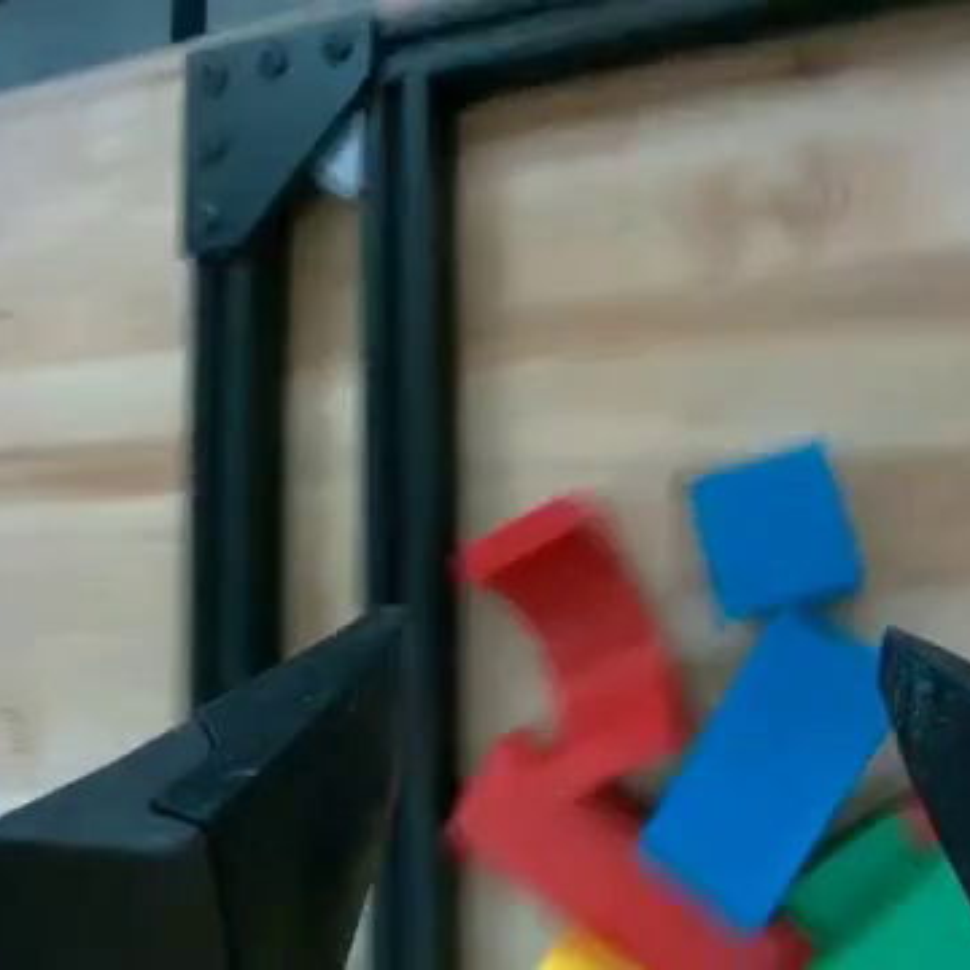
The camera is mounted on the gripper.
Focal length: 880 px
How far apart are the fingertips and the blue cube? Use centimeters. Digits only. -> 9
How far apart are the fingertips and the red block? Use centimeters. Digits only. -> 10
